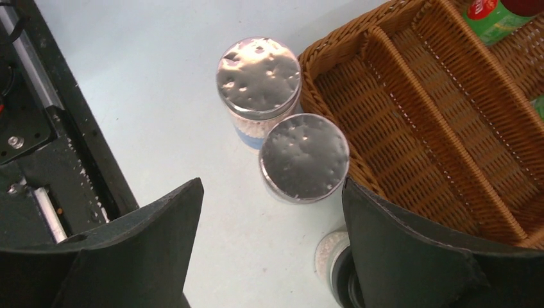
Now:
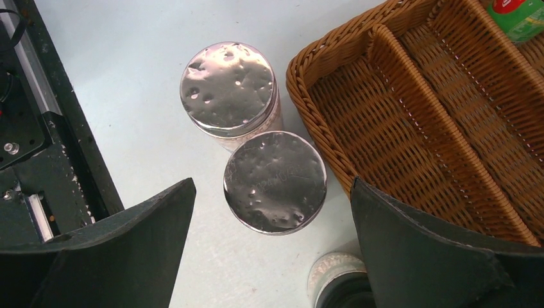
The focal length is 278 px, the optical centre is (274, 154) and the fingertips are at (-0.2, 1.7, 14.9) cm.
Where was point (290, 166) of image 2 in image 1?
[318, 143]
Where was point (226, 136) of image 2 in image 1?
[258, 120]
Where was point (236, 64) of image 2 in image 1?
[266, 56]
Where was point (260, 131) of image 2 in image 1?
[287, 114]
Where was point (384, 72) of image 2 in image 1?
[377, 69]
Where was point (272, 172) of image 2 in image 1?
[303, 148]
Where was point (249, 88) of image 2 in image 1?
[279, 77]
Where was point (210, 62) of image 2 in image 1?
[243, 54]
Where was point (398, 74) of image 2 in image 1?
[390, 71]
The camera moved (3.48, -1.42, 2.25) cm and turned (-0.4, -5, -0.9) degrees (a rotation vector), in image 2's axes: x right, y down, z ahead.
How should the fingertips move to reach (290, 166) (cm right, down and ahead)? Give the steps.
Match in image 1: (318, 143)
Lens distortion: small
Corrected for the turn = (318, 143) rotated by (0.4, 5, 0.9) degrees = (343, 142)
Shift in x = 343 - 290 = 53 px
Pixels from centre = 343 - 274 = 69 px
Depth = (focal length * move right - pixels from centre * move ahead) / shift = (278 * 3.48 - 69 * 2.25) / 53 = (967.44 - 155.25) / 53 = 812.19 / 53 = 15.3 cm
Right of the camera = (x - centre x) * depth / focal length = (290 - 274) * 15.3 / 278 = 0.9 cm
Down from the camera = (y - centre y) * depth / focal length = (166 - 154) * 15.3 / 278 = 0.7 cm
From the fingertips = (right, down, depth) - fingertips = (0.9, 0.7, 15.3) - (-0.2, 1.7, 14.9) = (1.1, -1.0, 0.4) cm
If I closed now, would that point be between the fingertips? maybe
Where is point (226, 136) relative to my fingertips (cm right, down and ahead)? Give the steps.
Match in image 1: (258, 120)
Lens distortion: small
Corrected for the turn = (258, 120) rotated by (0.4, 5, 0.9) degrees = (283, 118)
Shift in x = 283 - 226 = 57 px
Pixels from centre = 283 - 274 = 9 px
Depth = (focal length * move right - pixels from centre * move ahead) / shift = (278 * 3.48 - 9 * 2.25) / 57 = (967.44 - 20.25) / 57 = 947.19 / 57 = 16.6 cm
Right of the camera = (x - centre x) * depth / focal length = (226 - 274) * 16.6 / 278 = -2.9 cm
Down from the camera = (y - centre y) * depth / focal length = (136 - 154) * 16.6 / 278 = -1.1 cm
From the fingertips = (right, down, depth) - fingertips = (-2.9, -1.1, 16.6) - (-0.2, 1.7, 14.9) = (-2.7, -2.8, 1.7) cm
If I closed now, would that point be between the fingertips? no
